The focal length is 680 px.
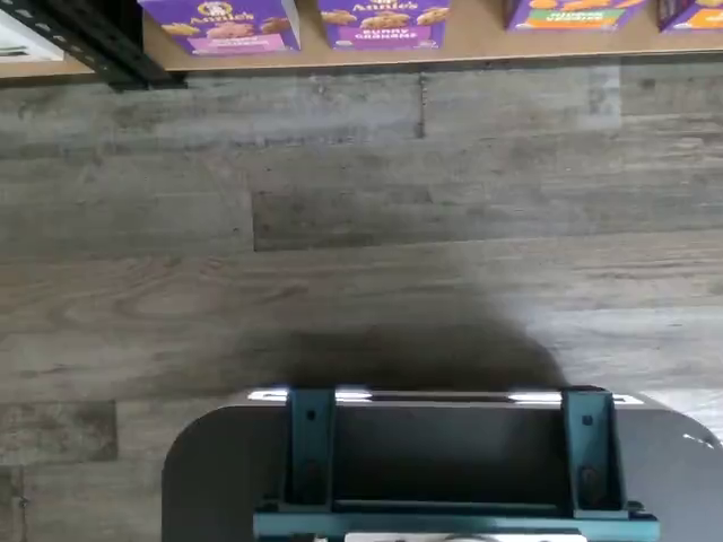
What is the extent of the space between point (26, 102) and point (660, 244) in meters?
0.886

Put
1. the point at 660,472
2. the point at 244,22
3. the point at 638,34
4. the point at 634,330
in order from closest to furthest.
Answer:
the point at 660,472 < the point at 244,22 < the point at 638,34 < the point at 634,330

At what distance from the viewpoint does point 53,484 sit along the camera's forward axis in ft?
3.121

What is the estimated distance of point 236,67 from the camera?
868mm

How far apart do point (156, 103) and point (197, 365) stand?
14.36 inches

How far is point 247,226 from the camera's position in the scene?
3.074 feet

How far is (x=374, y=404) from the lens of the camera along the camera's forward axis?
0.605 m

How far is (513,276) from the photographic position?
3.021 feet

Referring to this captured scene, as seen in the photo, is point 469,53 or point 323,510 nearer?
point 323,510

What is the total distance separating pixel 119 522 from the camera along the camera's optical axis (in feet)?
3.110

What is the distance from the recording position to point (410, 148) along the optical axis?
3.039 ft

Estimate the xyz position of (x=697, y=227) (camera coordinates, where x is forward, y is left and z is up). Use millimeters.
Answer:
(912, -434, 74)

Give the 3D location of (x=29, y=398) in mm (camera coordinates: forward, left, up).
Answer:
(952, 473, -159)

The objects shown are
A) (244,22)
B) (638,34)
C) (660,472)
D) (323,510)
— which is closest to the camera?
(323,510)

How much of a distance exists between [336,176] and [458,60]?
219 mm

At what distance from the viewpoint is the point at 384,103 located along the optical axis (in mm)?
928

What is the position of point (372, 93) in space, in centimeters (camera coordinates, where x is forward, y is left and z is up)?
(92.9, -0.1, 25.9)

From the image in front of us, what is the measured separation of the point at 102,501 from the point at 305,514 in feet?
1.745

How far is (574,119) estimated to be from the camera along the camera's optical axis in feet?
3.011

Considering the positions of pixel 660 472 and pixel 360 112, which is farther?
pixel 360 112

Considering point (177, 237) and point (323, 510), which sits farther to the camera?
point (177, 237)

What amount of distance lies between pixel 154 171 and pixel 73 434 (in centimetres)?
38.0

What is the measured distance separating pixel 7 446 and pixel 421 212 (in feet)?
2.166
